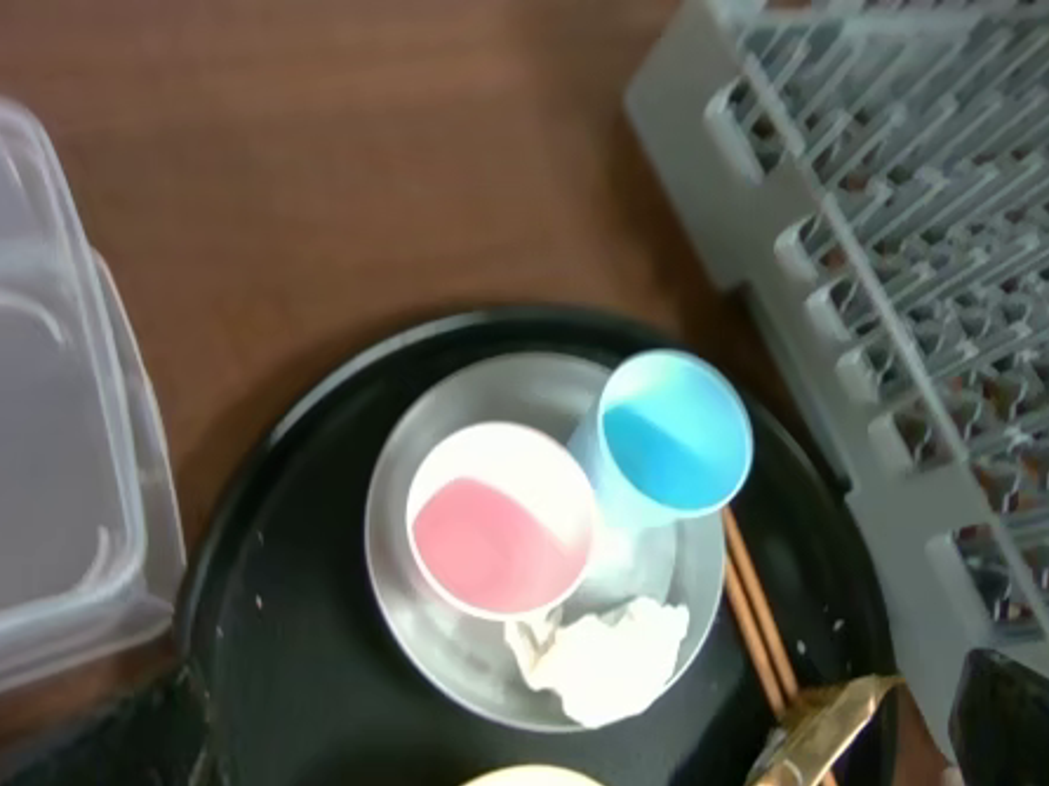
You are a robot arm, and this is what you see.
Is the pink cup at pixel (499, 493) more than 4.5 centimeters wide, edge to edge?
yes
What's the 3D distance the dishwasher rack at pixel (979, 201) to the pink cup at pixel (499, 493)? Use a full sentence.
As the crow flies, the dishwasher rack at pixel (979, 201) to the pink cup at pixel (499, 493) is 49.0 centimeters.
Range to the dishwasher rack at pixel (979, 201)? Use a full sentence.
From where the picture was taken, the dishwasher rack at pixel (979, 201) is about 59.5 centimeters away.
